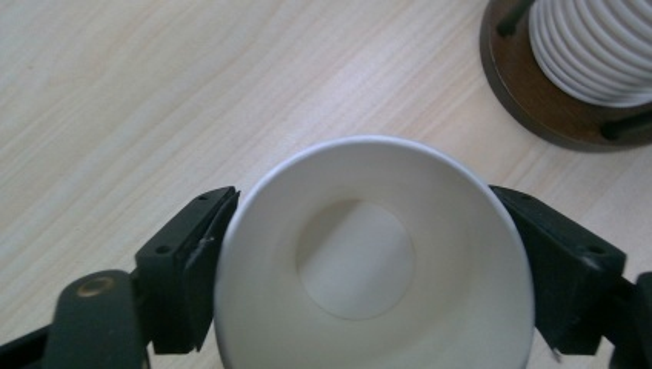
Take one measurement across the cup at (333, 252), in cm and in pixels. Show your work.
Physical size ≈ 7.0 cm
Opposite edges: (222, 252), (523, 252)
Size in pixels = 523 − 222 = 301 px
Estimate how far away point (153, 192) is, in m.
0.162
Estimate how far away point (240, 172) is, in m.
0.162
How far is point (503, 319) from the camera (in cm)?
7.8
